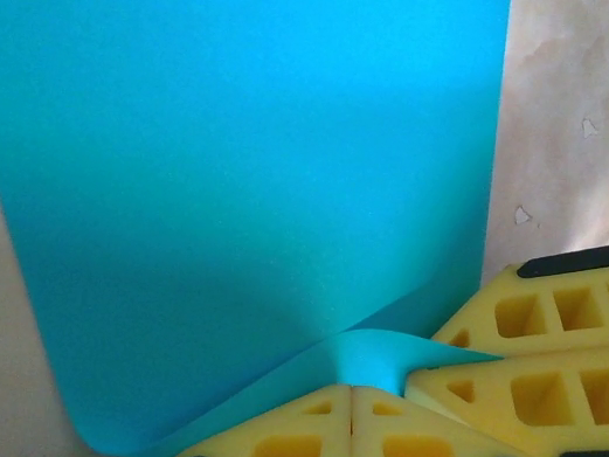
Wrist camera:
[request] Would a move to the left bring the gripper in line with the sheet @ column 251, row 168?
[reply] Yes.
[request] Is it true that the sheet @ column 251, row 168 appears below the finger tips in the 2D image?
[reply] No.
